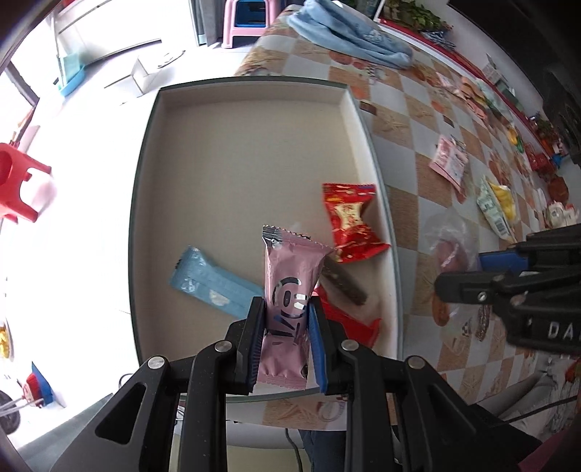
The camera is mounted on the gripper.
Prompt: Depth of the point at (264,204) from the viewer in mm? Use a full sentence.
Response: Seen from the camera, the point at (264,204) lies at a depth of 201 mm.

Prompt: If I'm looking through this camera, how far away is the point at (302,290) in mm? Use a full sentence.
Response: From where the picture was taken, the point at (302,290) is about 108 mm away.

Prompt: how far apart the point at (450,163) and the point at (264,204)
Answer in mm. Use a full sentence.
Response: In the real scene, the point at (450,163) and the point at (264,204) are separated by 260 mm, point to point.

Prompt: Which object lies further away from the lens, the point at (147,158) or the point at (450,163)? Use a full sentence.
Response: Given the point at (147,158) and the point at (450,163), the farther one from the lens is the point at (450,163).

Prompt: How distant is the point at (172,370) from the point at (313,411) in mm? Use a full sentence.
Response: Between the point at (313,411) and the point at (172,370), the distance is 172 mm.

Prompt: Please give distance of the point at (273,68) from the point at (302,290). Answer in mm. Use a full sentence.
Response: From the point at (273,68) to the point at (302,290) it is 308 mm.

